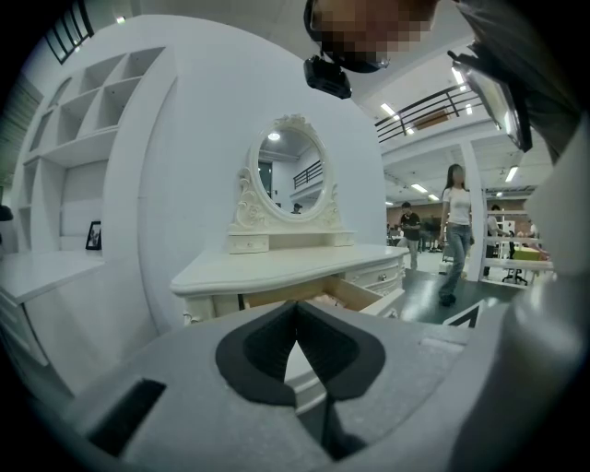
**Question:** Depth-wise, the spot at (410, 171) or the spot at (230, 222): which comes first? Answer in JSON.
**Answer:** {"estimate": "spot at (230, 222)"}

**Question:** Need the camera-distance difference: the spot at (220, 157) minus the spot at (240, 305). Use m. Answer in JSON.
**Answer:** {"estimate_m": 0.325}

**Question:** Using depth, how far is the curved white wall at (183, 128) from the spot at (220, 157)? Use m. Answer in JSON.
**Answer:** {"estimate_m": 0.275}

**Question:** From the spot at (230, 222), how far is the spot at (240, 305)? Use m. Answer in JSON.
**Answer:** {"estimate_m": 0.462}

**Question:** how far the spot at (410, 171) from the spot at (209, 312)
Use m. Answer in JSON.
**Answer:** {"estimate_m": 5.214}

